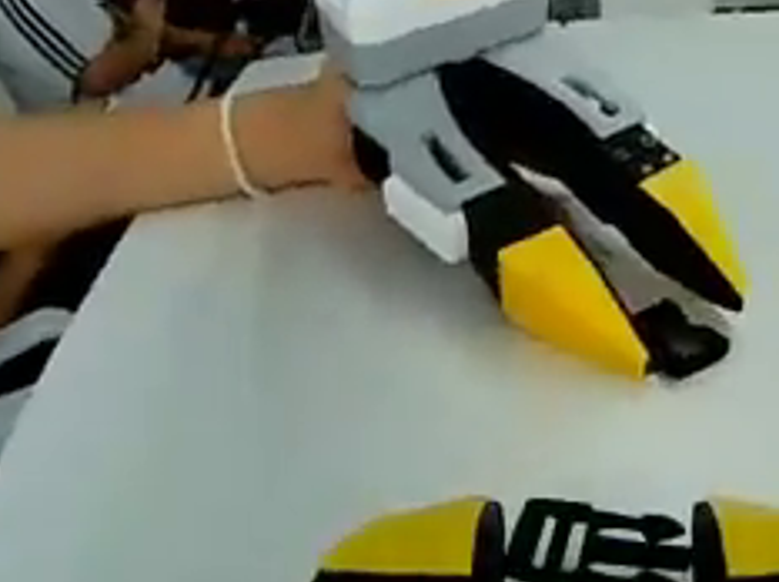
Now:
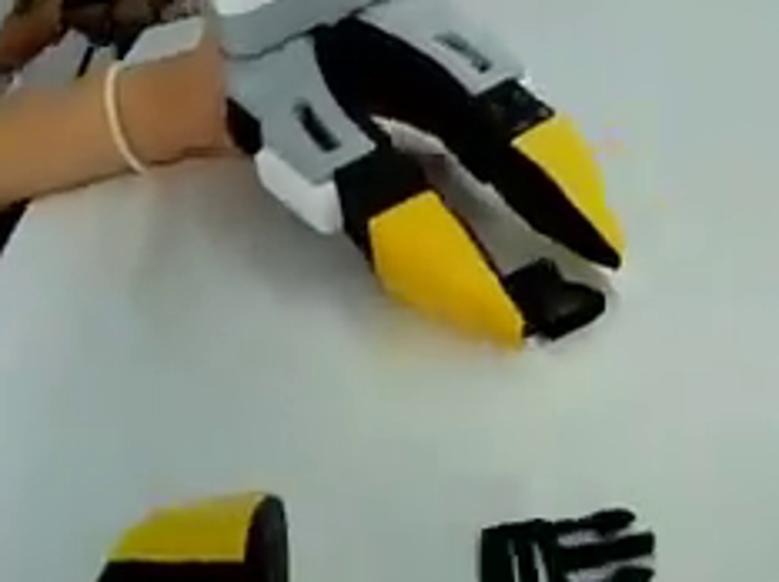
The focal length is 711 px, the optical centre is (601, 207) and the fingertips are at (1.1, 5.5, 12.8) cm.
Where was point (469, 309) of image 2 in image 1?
[597, 345]
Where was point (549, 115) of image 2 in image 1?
[675, 160]
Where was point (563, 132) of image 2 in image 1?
[688, 177]
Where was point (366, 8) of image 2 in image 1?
[491, 48]
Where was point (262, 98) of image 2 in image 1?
[390, 128]
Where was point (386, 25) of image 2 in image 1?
[511, 66]
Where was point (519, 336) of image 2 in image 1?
[644, 374]
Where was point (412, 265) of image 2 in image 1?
[540, 299]
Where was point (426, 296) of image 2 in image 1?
[553, 329]
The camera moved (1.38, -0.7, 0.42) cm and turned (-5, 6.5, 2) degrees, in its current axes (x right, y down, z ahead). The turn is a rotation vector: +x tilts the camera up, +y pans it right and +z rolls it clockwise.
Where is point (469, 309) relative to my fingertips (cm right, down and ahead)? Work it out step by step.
Match in image 1: (597, 345)
Lens distortion: small
Corrected for the turn = (597, 345) rotated by (5, -6.5, -2) degrees = (520, 284)
Parallax in x = 520 − 469 = 51 px
Pixels from centre = 520 − 601 = -81 px
Depth = (focal length × move right − pixels from centre × move ahead) ÷ parallax = (711 × 1.38 − (-81) × 0.42) ÷ 51 = (981.18 − (-34.02)) ÷ 51 = 1015.2 ÷ 51 = 19.9 cm
Right of the camera = (x − centre x) × depth ÷ focal length = (469 − 601) × 19.9 ÷ 711 = -3.7 cm
Down from the camera = (y − centre y) × depth ÷ focal length = (309 − 207) × 19.9 ÷ 711 = 2.9 cm
Offset = (right, down, depth) − fingertips = (-3.7, 2.9, 19.9) − (1.1, 5.5, 12.8) = (-4.8, -2.6, 7.1) cm
Would closing now pinch that exact spot? no
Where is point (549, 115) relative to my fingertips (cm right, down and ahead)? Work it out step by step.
Match in image 1: (675, 160)
Lens distortion: small
Corrected for the turn = (675, 160) rotated by (5, -6.5, -2) degrees = (592, 96)
Parallax in x = 592 − 549 = 43 px
Pixels from centre = 592 − 601 = -9 px
Depth = (focal length × move right − pixels from centre × move ahead) ÷ parallax = (711 × 1.38 − (-9) × 0.42) ÷ 43 = (981.18 − (-3.78)) ÷ 43 = 984.96 ÷ 43 = 22.9 cm
Right of the camera = (x − centre x) × depth ÷ focal length = (549 − 601) × 22.9 ÷ 711 = -1.7 cm
Down from the camera = (y − centre y) × depth ÷ focal length = (115 − 207) × 22.9 ÷ 711 = -3.0 cm
Offset = (right, down, depth) − fingertips = (-1.7, -3.0, 22.9) − (1.1, 5.5, 12.8) = (-2.8, -8.5, 10.1) cm
Would closing now pinch that exact spot? no
